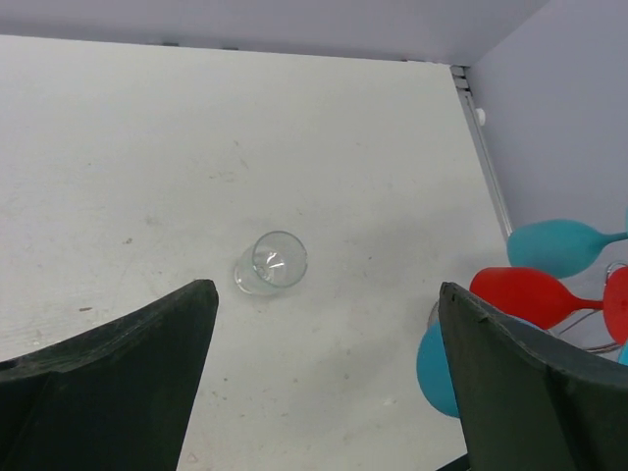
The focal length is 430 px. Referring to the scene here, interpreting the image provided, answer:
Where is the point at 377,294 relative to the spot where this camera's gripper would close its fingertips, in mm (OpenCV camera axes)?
(96, 74, 513)

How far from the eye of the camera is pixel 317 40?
27.93 inches

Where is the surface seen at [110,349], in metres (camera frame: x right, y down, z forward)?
(-0.040, 0.023, 0.086)

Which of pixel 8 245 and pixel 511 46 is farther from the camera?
pixel 511 46

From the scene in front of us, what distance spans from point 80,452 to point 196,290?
61 millimetres

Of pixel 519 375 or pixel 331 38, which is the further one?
pixel 331 38

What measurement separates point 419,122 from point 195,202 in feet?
1.47

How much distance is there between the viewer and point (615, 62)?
0.66 meters

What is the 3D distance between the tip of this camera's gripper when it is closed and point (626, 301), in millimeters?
366

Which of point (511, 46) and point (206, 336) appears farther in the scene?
point (511, 46)

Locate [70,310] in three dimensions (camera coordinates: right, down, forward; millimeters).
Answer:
(-278, 86, 500)

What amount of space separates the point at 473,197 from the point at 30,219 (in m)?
0.70

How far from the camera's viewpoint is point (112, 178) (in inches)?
21.87

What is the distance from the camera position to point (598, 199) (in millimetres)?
721

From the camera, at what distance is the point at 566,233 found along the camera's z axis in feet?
1.58

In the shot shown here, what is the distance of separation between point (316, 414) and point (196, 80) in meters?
0.51

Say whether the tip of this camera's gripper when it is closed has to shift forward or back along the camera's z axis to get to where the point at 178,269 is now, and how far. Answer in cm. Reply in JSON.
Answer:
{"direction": "forward", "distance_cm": 40.8}

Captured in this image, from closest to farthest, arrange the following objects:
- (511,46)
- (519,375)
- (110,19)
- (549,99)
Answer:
(519,375), (110,19), (549,99), (511,46)

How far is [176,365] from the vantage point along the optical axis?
11.6cm

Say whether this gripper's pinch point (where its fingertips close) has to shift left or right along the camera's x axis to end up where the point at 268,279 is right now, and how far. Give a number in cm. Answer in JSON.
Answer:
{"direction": "left", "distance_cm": 5.9}

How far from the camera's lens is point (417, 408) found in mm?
638

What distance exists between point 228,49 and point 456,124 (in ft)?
1.49

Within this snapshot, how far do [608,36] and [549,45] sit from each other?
104 millimetres

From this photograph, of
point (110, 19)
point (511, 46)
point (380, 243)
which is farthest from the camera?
point (511, 46)

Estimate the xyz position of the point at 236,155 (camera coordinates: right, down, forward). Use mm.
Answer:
(-111, -117, 630)

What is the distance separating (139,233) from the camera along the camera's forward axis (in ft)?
1.81

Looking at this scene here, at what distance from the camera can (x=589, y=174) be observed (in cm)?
72.9
